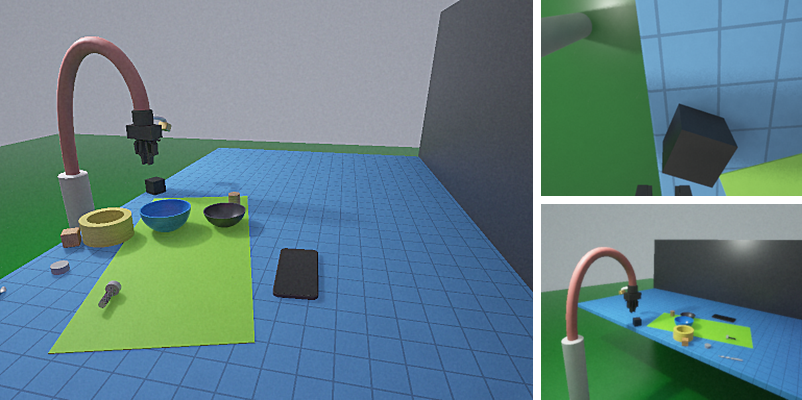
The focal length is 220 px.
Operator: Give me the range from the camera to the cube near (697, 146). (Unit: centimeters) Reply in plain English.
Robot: The camera is 15.6 centimetres from the cube near (697, 146).
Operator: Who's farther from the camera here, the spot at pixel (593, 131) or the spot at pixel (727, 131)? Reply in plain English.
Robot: It would be the spot at pixel (593, 131).
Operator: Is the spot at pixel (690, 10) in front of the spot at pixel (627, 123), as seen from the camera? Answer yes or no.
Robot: yes
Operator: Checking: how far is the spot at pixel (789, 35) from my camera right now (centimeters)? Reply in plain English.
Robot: Approximately 16.8 centimetres.
